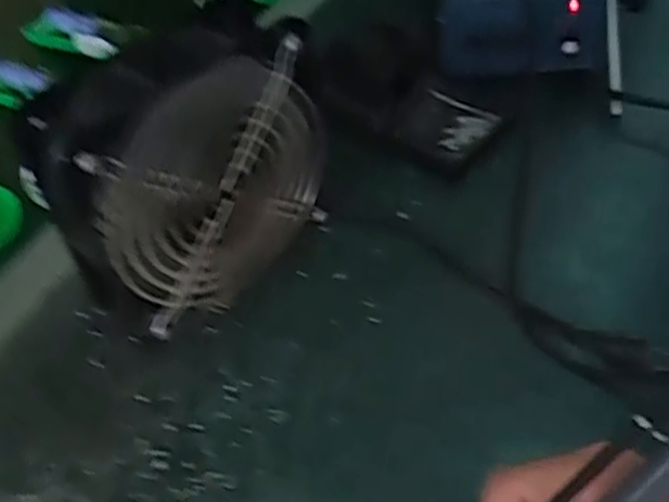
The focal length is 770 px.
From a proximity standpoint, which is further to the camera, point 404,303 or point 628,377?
point 404,303

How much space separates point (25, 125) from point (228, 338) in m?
0.152

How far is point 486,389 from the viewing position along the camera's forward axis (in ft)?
1.282

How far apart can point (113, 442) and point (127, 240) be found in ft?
0.346

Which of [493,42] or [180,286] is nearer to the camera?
[180,286]

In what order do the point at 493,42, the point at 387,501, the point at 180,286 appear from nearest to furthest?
the point at 387,501 → the point at 180,286 → the point at 493,42

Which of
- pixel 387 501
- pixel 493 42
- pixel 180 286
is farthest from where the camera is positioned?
pixel 493 42

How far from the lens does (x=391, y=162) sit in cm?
46.5

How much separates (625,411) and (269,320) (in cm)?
18.8

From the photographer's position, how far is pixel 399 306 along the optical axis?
425 millimetres

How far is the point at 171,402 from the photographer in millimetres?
395

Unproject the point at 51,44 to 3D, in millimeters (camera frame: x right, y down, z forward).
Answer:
(-206, -150, 562)

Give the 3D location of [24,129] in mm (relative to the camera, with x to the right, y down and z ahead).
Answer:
(-135, -53, 336)

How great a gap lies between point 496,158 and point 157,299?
0.732ft

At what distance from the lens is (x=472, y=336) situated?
0.405 m

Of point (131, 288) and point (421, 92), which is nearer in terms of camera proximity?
point (131, 288)

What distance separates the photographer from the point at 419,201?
0.462 meters

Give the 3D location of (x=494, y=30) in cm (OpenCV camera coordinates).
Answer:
(8.8, -12.1, 42.3)

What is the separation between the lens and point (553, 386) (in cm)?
38.9

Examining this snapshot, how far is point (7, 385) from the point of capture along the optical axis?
15.79 inches

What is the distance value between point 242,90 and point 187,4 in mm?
263

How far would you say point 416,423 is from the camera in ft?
1.258

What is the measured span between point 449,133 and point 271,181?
0.135 meters
